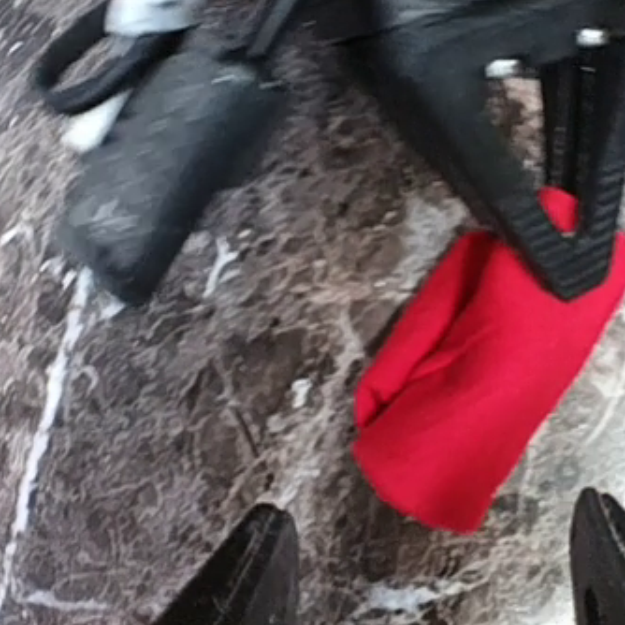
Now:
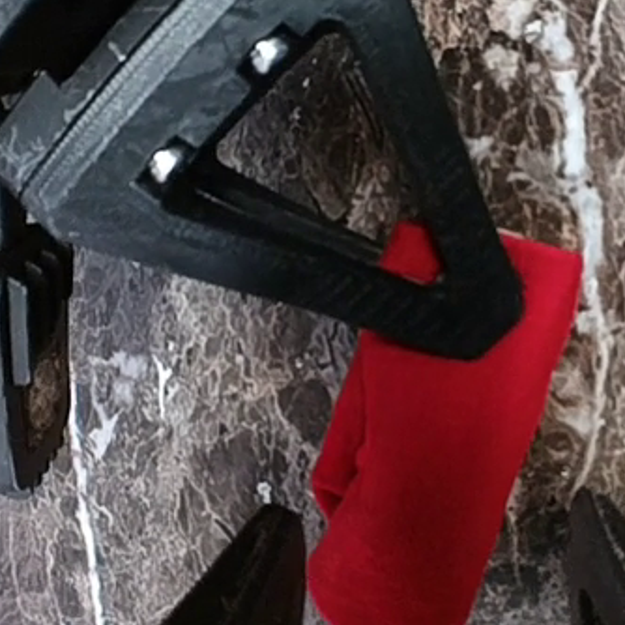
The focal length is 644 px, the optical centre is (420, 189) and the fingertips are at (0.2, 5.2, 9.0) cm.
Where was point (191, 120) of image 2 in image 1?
[534, 51]
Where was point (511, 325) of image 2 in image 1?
[595, 287]
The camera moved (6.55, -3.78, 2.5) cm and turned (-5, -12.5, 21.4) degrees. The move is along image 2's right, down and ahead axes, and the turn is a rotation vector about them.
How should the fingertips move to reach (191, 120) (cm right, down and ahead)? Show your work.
Match in image 1: (534, 51)
Lens distortion: small
With the camera's turn undone = (534, 51) rotated by (5, 12.5, -21.4) degrees = (613, -80)
Disparity in x = 613 - 191 = 422 px
Pixels from centre = 613 - 420 = 193 px
Depth = (focal length · move right - pixels from centre · move ahead) / disparity = (644 · 6.55 - 193 · 2.5) / 422 = (4218.2 - 482.5) / 422 = 3735.7 / 422 = 8.9 cm
Right of the camera ≈ -3.3 cm
Down from the camera ≈ -1.0 cm
From the fingertips = (right, down, depth) - fingertips = (-3.3, -1.0, 8.9) - (0.2, 5.2, 9.0) = (-3.5, -6.2, -0.1) cm
Between the fingers? no
